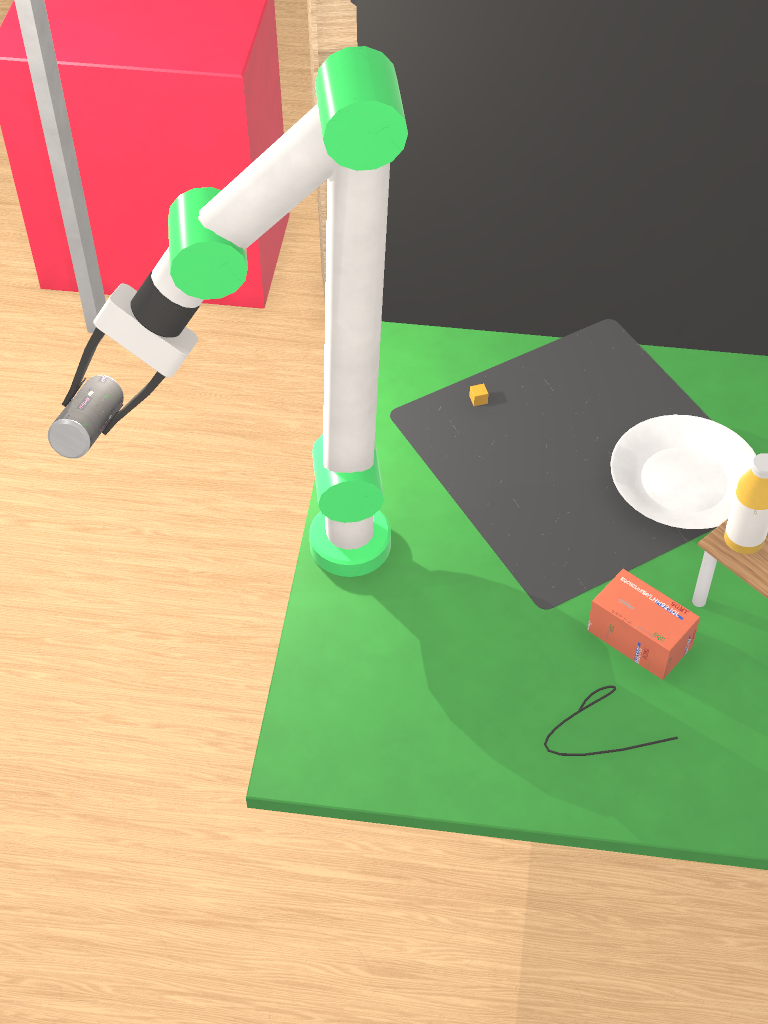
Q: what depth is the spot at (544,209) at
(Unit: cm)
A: 247
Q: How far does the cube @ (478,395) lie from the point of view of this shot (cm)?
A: 229
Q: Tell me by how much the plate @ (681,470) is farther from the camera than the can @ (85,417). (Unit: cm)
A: 39
